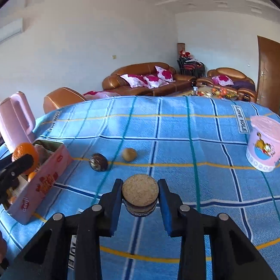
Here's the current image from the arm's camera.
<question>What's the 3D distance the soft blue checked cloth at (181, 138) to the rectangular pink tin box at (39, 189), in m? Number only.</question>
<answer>0.320</answer>
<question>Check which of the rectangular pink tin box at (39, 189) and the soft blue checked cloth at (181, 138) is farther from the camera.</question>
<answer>soft blue checked cloth</answer>
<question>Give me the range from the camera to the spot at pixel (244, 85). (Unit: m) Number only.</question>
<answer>2.179</answer>
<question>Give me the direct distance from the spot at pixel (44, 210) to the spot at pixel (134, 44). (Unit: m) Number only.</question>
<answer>3.350</answer>
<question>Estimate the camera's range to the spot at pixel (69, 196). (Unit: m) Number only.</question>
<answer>0.192</answer>
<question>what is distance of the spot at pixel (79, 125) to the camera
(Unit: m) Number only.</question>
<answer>0.393</answer>
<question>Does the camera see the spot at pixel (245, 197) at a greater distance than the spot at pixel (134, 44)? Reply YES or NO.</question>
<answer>NO.</answer>
